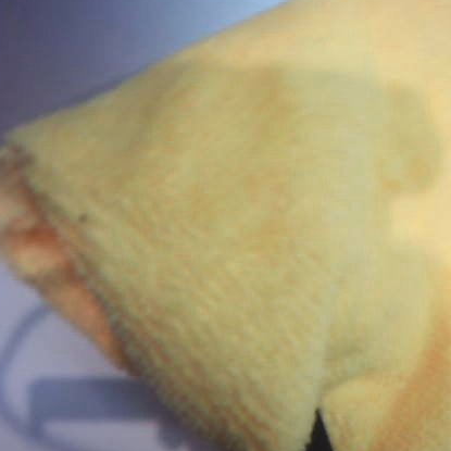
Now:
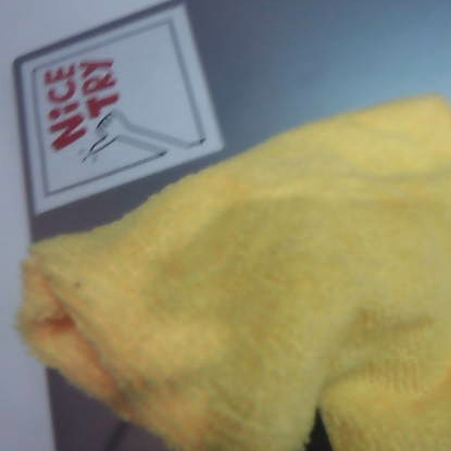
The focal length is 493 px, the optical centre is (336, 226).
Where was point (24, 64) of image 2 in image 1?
out of view
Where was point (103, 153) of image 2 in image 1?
out of view
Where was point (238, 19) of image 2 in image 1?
out of view
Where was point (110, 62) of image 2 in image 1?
out of view
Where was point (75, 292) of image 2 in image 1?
moved
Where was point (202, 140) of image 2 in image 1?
out of view
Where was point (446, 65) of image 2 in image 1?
out of view
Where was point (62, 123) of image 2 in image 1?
out of view
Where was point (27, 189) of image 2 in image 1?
out of view
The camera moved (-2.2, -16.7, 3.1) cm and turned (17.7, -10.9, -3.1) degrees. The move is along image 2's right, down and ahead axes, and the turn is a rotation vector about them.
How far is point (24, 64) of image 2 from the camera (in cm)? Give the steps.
Same point in image 1: out of view, so can't triangulate
Depth ≈ 25.8 cm
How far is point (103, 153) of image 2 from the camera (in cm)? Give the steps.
Same point in image 1: out of view, so can't triangulate
Depth ≈ 23.0 cm
